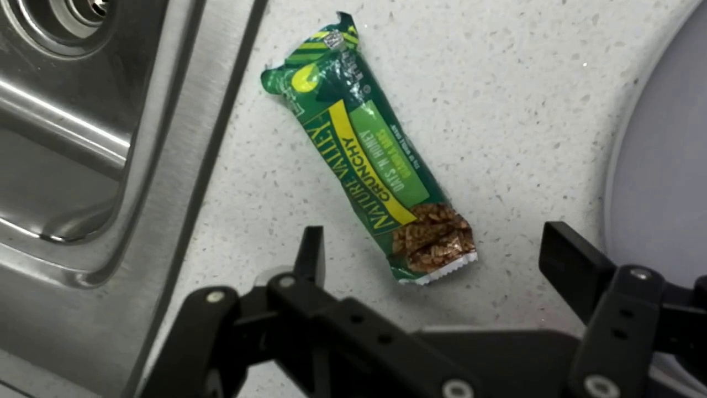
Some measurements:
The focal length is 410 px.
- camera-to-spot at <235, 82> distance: 21.0 cm
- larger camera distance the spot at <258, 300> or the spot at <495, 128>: the spot at <495, 128>
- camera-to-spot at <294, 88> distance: 18.3 cm
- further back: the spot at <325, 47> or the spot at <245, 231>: the spot at <245, 231>
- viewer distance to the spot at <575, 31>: 18.0 cm
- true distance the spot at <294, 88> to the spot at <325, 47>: 2.3 cm
